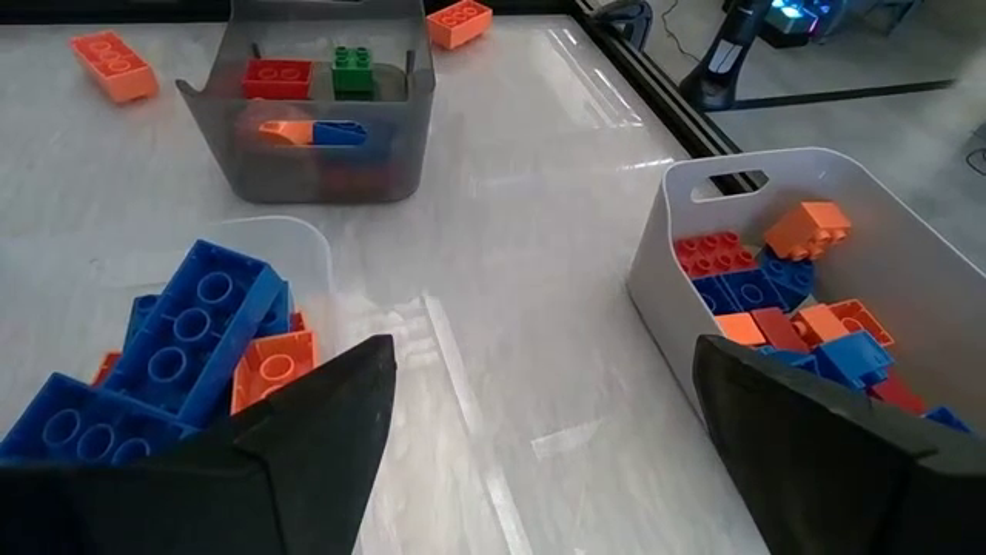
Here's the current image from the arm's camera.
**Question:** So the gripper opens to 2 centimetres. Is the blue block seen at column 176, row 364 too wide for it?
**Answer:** Yep.

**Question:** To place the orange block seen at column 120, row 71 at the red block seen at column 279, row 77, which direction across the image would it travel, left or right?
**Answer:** Right.

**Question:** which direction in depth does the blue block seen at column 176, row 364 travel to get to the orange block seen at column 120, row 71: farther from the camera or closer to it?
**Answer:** Farther.

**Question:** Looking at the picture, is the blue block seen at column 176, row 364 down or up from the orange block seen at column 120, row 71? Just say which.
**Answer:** Down.

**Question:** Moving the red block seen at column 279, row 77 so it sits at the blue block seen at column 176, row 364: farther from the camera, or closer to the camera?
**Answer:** Closer.

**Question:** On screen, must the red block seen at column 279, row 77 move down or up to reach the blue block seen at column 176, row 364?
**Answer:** Down.

